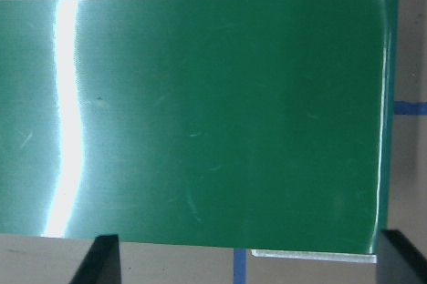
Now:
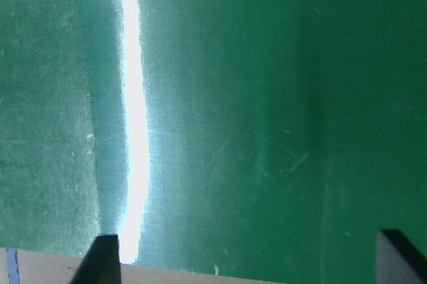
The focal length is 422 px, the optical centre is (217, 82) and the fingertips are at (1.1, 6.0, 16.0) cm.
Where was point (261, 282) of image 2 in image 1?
[189, 249]
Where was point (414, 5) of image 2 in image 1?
[300, 22]
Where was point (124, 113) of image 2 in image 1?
[58, 108]
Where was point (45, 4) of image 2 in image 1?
out of view
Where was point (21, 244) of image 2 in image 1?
out of view
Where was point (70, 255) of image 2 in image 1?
[11, 235]
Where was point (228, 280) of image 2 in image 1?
[159, 250]
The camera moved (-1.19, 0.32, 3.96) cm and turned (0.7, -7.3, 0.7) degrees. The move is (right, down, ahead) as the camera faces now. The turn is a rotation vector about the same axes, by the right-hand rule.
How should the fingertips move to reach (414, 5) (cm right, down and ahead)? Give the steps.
Match in image 1: (300, 22)
Lens distortion: small
With the camera's turn undone = (300, 22) rotated by (-0.7, 7.3, -0.7) degrees = (357, 24)
Disparity in x = 357 - 414 = -57 px
Pixels from centre = 357 - 217 = 140 px
Depth = (focal length · move right - pixels from centre · move ahead) / disparity = (422 · (-1.19) - 140 · 3.96) / (-57) = (-502.18 - 554.4) / (-57) = -1056.58 / (-57) = 18.5 cm
Right of the camera = (x - centre x) · depth / focal length = (414 - 217) · 18.5 / 422 = 8.6 cm
Down from the camera = (y - centre y) · depth / focal length = (5 - 82) · 18.5 / 422 = -3.4 cm
Offset = (right, down, depth) - fingertips = (8.6, -3.4, 18.5) - (1.1, 6.0, 16.0) = (7.5, -9.4, 2.5) cm
If I closed now, would that point be between the fingertips? no
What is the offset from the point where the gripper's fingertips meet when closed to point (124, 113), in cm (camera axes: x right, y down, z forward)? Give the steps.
Match in image 1: (58, 108)
Lens distortion: small
With the camera's turn undone = (58, 108) rotated by (-0.7, 7.3, -0.7) degrees = (117, 114)
Disparity in x = 117 - 124 = -7 px, too small to triangulate
Depth ≈ 22.6 cm
Right of the camera = (x - centre x) · depth / focal length = (124 - 217) · 22.6 / 422 = -5.0 cm
Down from the camera = (y - centre y) · depth / focal length = (113 - 82) · 22.6 / 422 = 1.7 cm
Offset = (right, down, depth) - fingertips = (-5.0, 1.7, 22.6) - (1.1, 6.0, 16.0) = (-6.1, -4.3, 6.6) cm
If I closed now, would that point be between the fingertips? no
